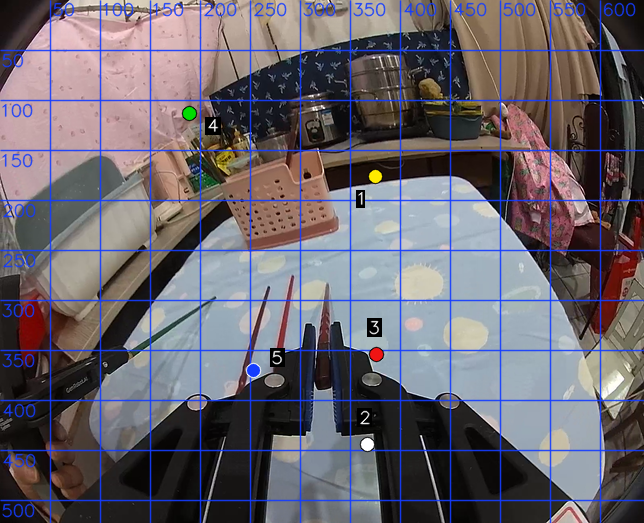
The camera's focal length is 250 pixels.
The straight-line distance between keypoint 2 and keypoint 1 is 0.862 meters.
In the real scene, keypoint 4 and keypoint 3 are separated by 1.469 meters, point to point.
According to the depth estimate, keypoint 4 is 1.029 meters from the camera.
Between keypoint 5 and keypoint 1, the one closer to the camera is keypoint 5.
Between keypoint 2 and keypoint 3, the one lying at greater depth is keypoint 3.
